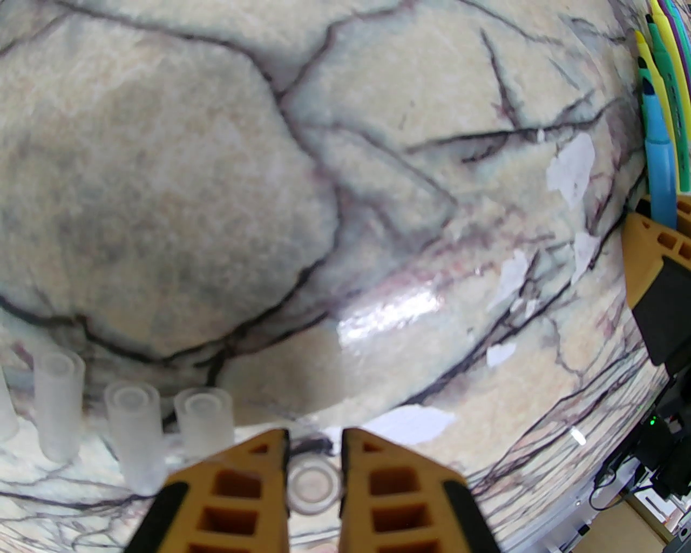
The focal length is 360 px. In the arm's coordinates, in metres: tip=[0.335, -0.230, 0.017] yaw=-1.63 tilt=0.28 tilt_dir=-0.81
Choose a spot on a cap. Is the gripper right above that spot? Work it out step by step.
Cap: at (313, 483)
Spot straight below the gripper: (294, 431)
Error right in the image ≈ 0.000 m
Error up in the image ≈ 0.007 m (measured in the arm's xy plane; from this camera angle, the point appears below the landing spot)
Image right, in the arm's axes = (cos(yaw), sin(yaw)) = (cos(-1.63), sin(-1.63)) = (-0.059, -0.998)
Image up, in the arm's axes = (-sin(yaw), cos(yaw)) = (0.998, -0.059)
Move = error right * image right + error up * image up = 0.000 * (-0.059, -0.998) + 0.007 * (0.998, -0.059) = (0.007, 0.000) m
Target = tip + move = (0.335, -0.230) + (0.007, 0.000) = (0.342, -0.230) m
Length of the move = sqrt(0.007^2 + 0.000^2) = 0.007 m
Lined up (within 0.02 m)? 0.007 < 0.02, so yes
